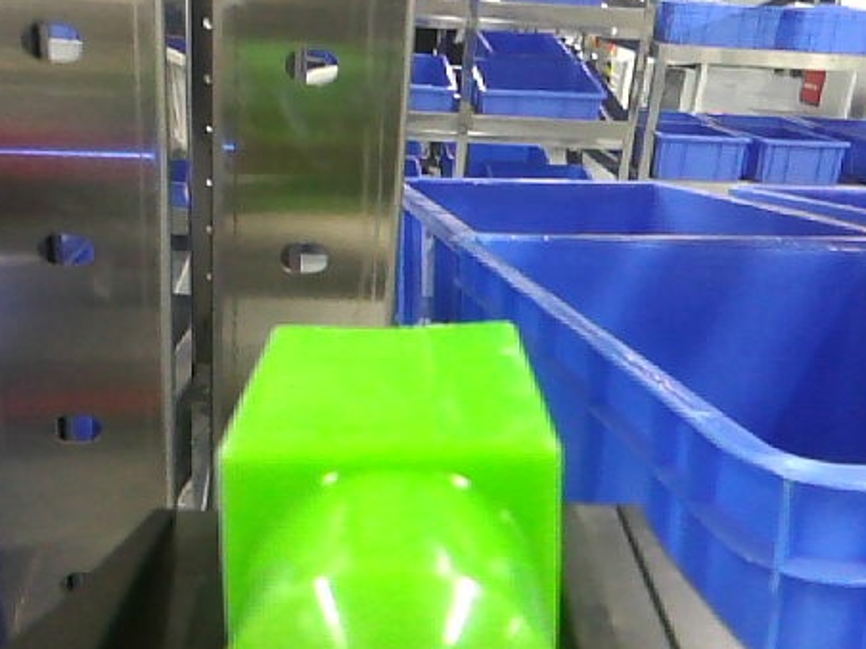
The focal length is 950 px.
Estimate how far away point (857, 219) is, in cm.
91.8
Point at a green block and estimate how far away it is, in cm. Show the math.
Position in the image: (389, 471)
Opposite edges: (225, 562), (560, 562)
Apparent size = 560 - 225 = 335 px
True size ~ 3.2 cm
Distance from the camera = focal length * true size / apparent size = 950 * 3.2 / 335 = 9.1 cm
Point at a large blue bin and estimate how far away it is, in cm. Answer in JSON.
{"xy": [797, 404], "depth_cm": 67.2}
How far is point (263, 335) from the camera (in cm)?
25.7
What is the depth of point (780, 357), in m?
0.665
